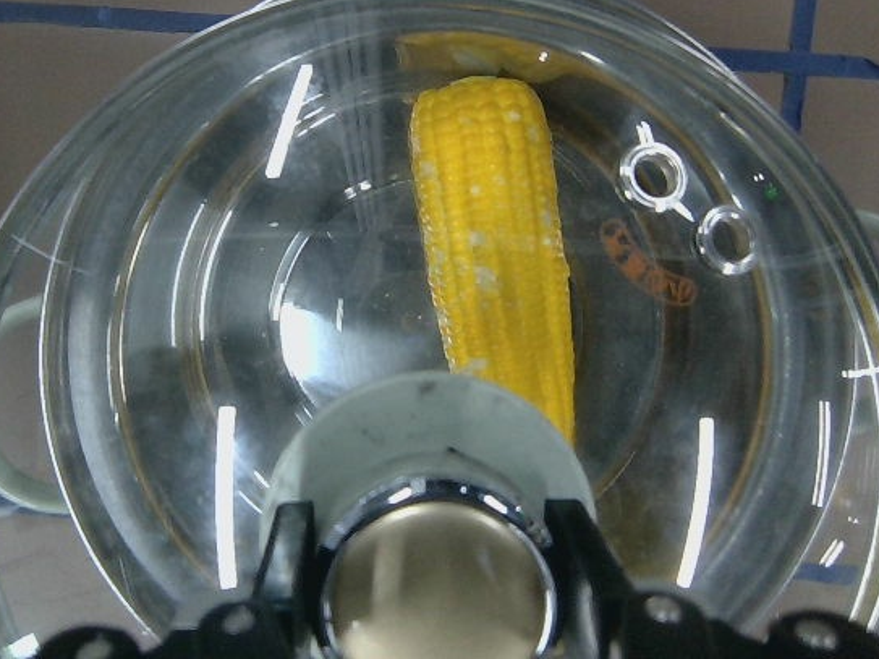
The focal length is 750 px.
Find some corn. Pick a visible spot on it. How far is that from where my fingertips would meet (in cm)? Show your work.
Where the fingertips would meet: pixel (427, 541), depth ≈ 16.0 cm
Corn: pixel (483, 141), depth ≈ 25.3 cm
Forward = object depth - fingertip depth = 25.3 - 16.0 = 9.3 cm
Right of the fingertips ≈ 2.5 cm
Down from the fingertips ≈ -10.1 cm
Total distance = √(forward² + right² + down²) = √(9.3² + 2.5² + (-10.1)²) = 14.0 cm
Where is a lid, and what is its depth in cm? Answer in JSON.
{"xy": [209, 255], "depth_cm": 23.9}
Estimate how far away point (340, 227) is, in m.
0.272
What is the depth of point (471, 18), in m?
0.224
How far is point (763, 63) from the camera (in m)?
0.341
